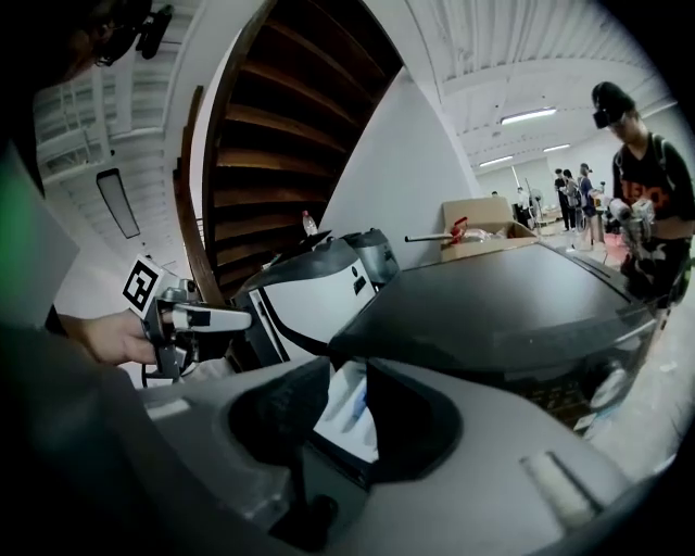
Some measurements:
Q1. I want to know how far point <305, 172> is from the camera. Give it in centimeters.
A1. It's about 129.7 cm away.

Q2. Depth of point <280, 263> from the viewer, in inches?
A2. That's 26.2 in.

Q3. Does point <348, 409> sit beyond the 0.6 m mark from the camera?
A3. no

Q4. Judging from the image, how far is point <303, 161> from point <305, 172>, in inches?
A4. Just about 4.3 in.

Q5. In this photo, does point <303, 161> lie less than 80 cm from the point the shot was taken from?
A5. no

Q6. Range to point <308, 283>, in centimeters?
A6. Roughly 57.7 cm from the viewpoint.

